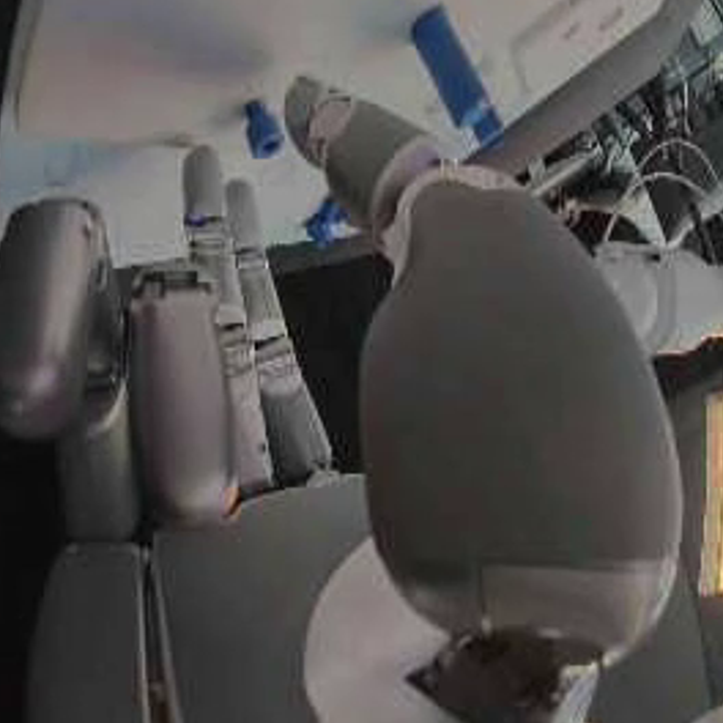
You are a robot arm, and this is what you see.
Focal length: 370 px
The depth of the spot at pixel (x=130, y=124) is 4.0 in.
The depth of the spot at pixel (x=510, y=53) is 7.3 in.
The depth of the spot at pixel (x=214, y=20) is 3.3 in.
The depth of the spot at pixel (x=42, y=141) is 3.2 in.
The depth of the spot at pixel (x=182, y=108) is 4.3 in.
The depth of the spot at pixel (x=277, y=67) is 4.6 in.
